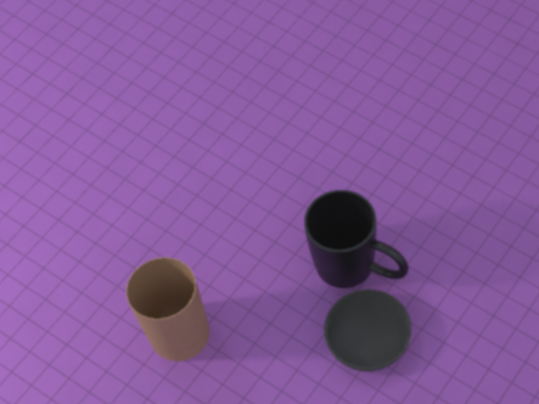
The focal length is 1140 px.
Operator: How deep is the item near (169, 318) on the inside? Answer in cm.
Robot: ~10.1 centimeters.
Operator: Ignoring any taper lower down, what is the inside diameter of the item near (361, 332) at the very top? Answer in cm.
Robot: ~8.5 centimeters.
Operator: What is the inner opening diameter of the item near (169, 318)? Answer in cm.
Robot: ~6.5 centimeters.
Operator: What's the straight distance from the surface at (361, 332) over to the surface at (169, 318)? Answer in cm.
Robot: ~20.6 centimeters.
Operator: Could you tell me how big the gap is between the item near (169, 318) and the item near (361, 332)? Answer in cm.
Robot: ~11.9 centimeters.
